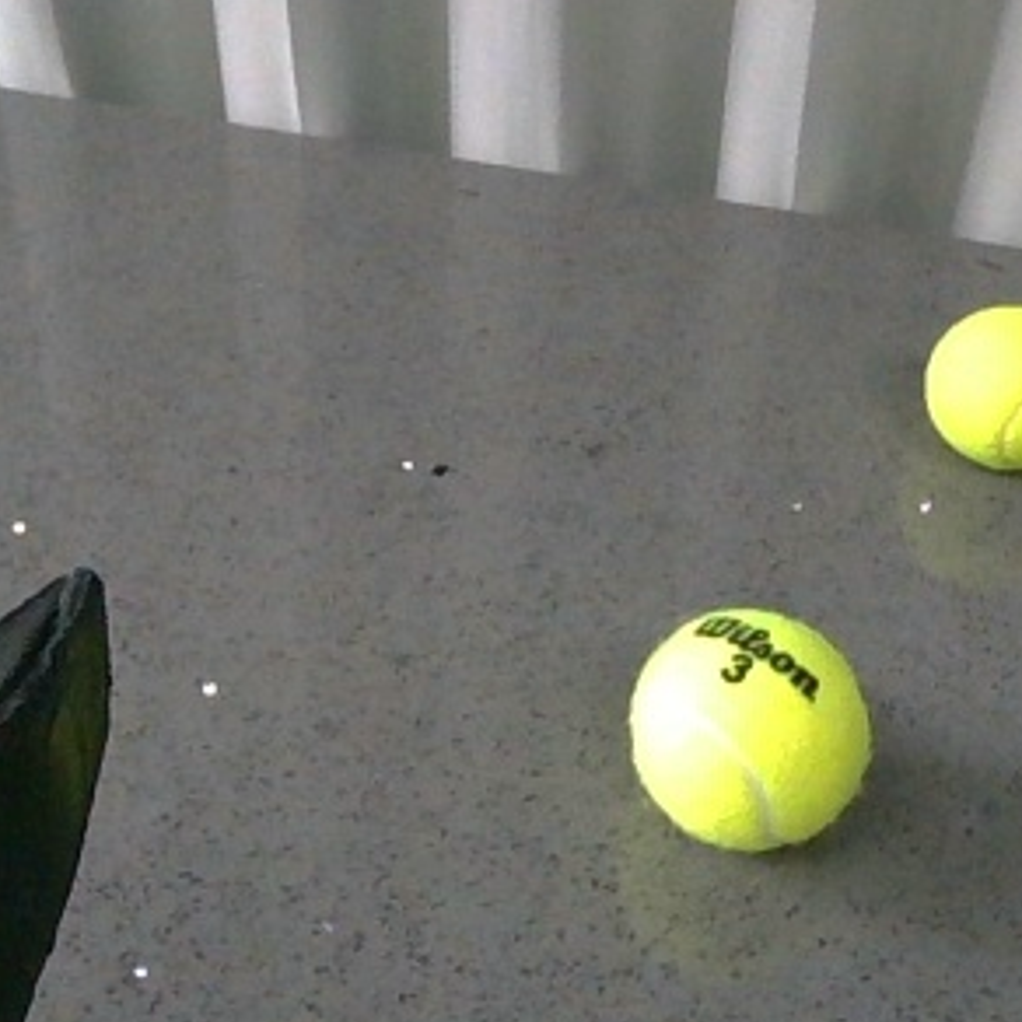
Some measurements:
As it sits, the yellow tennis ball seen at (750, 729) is 5.6cm tall.
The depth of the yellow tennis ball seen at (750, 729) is 37.7cm.
